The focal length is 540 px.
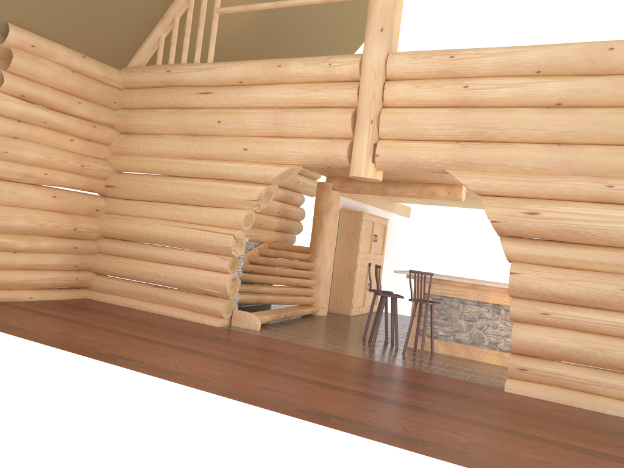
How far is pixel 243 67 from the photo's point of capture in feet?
29.7

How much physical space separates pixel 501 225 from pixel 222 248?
14.5 ft

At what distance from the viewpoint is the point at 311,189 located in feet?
45.0

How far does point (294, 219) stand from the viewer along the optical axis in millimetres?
13324

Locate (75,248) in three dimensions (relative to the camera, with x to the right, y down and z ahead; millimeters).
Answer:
(-4319, 272, 9858)

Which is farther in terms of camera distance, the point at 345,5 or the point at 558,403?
the point at 345,5

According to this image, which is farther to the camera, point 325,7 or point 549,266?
point 325,7

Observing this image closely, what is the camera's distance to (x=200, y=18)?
32.0 ft

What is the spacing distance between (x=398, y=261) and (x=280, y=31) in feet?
26.2

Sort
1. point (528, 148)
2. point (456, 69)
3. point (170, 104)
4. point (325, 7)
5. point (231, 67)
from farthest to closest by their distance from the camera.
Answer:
point (325, 7)
point (170, 104)
point (231, 67)
point (456, 69)
point (528, 148)

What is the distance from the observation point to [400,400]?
5.76m

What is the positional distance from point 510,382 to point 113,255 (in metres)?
7.25

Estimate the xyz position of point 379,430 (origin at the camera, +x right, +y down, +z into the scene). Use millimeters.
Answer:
(589, 1720, 4729)

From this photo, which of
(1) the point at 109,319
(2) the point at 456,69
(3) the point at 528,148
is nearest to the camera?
(3) the point at 528,148

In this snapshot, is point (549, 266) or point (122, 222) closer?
point (549, 266)

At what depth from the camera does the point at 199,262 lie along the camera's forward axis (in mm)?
9158

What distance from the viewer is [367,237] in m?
12.8

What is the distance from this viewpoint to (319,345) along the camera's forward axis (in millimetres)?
8300

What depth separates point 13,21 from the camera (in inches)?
331

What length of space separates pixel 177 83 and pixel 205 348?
5.11 metres

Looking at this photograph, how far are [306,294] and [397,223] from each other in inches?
228

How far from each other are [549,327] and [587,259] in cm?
95

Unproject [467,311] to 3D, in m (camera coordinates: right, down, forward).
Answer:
(2.53, 1.27, 8.81)
